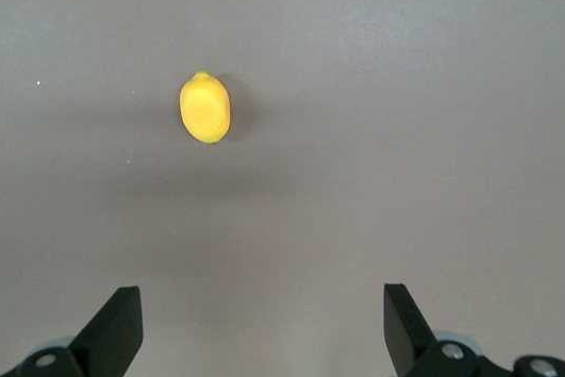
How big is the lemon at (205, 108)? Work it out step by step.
Physical size ≈ 8.8 cm
Endpoints: (205, 71), (205, 142)
Size in pixels = 142 − 71 = 71 px
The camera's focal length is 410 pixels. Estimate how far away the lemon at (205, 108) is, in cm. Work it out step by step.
Depth = focal length × physical size / size in pixels = 410 × 8.8 / 71 = 50.8 cm
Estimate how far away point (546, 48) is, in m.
0.523
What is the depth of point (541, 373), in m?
0.094
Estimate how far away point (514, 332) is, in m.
0.609
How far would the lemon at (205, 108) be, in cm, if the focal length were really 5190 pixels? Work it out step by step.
Depth = focal length × physical size / size in pixels = 5190 × 8.8 / 71 = 643.3 cm
